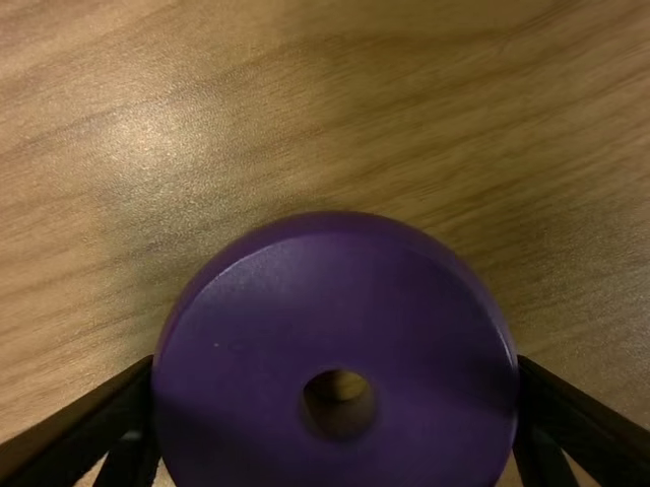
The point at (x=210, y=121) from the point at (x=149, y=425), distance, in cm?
The actual distance between the point at (x=210, y=121) and the point at (x=149, y=425) is close to 6.6 centimetres.
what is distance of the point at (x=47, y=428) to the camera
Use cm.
The camera sees the point at (x=47, y=428) at a depth of 6.2 centimetres.
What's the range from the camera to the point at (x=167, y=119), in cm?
Relative to the camera, the point at (x=167, y=119) sits at a depth of 8.8 centimetres.
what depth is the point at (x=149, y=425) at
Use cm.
The point at (x=149, y=425) is at a depth of 8.1 centimetres.
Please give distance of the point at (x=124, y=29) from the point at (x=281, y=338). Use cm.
The 3D distance between the point at (x=124, y=29) and the point at (x=281, y=338) comes to 7.4 centimetres.
